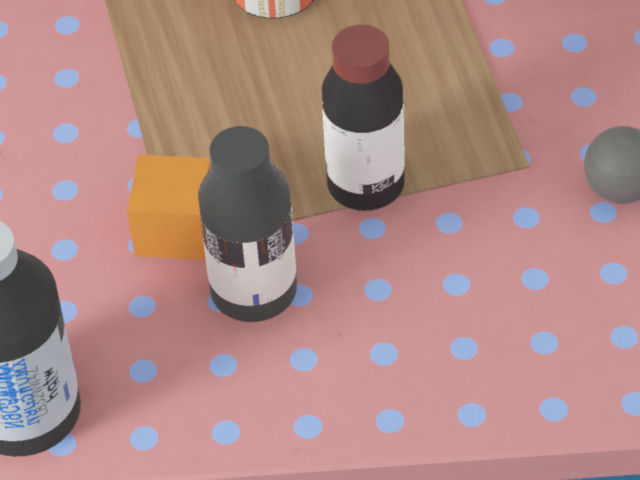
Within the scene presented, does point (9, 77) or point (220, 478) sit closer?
point (220, 478)

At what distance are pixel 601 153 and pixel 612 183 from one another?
17mm

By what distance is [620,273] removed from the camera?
1268 millimetres

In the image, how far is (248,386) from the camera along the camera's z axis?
1232 millimetres

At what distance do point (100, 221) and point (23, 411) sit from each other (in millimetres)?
160

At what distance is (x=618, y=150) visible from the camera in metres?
1.267

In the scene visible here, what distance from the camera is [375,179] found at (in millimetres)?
1279

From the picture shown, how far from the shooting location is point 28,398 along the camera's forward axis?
1.173 metres

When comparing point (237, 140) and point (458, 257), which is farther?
point (458, 257)

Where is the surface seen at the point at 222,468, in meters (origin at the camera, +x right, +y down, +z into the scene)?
(-0.050, 0.117, 1.202)

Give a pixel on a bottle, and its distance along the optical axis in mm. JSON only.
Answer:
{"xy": [247, 228], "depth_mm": 1195}

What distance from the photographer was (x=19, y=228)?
1.304 meters

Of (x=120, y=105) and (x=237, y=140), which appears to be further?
(x=120, y=105)

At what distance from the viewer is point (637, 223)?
128.9cm

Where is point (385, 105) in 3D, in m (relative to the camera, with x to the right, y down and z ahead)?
(0.035, -0.071, 1.239)

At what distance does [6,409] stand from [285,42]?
12.48 inches

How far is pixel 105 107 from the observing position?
4.451 ft

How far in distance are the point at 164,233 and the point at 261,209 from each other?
9.4 centimetres

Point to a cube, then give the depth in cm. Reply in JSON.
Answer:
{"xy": [167, 207], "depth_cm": 125.6}
